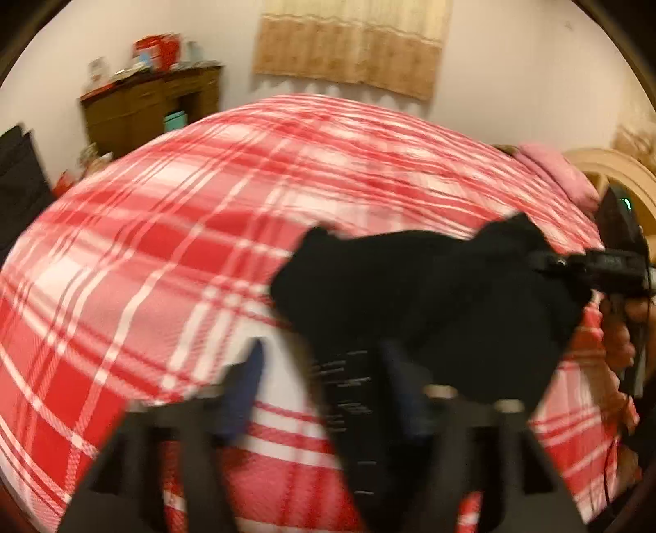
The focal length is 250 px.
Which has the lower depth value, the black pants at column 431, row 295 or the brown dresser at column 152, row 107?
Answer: the black pants
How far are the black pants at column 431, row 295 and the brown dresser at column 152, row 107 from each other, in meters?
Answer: ~1.785 meters
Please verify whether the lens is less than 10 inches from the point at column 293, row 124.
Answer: nope
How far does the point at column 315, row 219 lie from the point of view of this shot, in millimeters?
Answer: ~214 millimeters
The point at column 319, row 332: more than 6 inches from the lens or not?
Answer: nope
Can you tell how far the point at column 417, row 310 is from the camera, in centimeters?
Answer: ~12.8 centimeters
